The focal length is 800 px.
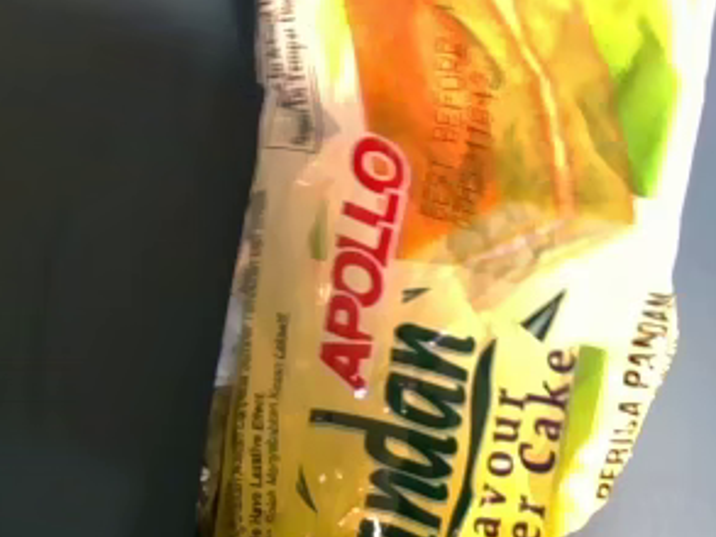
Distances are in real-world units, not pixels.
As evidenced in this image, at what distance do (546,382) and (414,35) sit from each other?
0.148ft

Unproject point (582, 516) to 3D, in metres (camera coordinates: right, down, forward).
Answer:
(0.027, 0.031, 0.101)

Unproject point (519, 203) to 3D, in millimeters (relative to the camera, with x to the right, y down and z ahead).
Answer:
(19, -8, 100)

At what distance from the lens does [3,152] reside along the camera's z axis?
10.3 cm

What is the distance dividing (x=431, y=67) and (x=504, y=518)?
5.6 cm

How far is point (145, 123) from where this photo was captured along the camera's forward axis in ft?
0.346

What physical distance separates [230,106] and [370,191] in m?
0.024

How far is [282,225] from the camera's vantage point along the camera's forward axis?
3.84 inches

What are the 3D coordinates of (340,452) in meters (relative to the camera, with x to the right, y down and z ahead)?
(-0.002, 0.022, 0.095)

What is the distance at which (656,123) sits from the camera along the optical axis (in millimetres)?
103

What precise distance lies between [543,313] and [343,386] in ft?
0.084

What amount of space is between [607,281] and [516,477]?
26 millimetres

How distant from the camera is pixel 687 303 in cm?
11.9

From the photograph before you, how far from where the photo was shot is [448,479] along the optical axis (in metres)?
0.097

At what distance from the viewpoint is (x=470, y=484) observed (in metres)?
0.097

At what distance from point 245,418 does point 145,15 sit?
56 mm

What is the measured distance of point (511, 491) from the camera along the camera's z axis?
98mm

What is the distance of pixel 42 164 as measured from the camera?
4.06 inches
